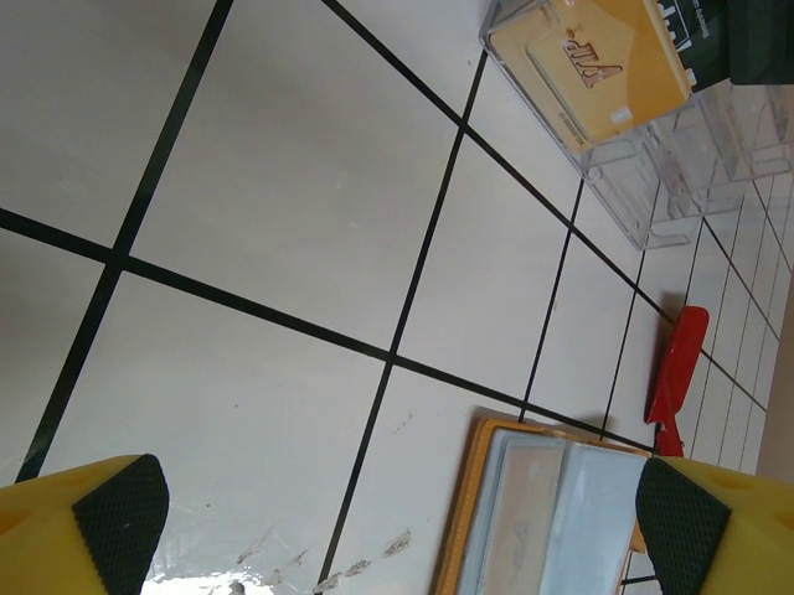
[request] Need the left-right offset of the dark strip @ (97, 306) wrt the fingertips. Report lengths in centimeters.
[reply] left: 7.5 centimeters
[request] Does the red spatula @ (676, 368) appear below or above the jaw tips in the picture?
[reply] above
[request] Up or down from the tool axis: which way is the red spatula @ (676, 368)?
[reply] down
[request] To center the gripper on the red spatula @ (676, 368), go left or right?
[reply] right
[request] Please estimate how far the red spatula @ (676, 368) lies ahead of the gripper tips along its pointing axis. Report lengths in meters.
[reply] 0.240 meters
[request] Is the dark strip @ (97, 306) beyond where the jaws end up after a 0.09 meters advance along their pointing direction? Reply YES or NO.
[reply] NO
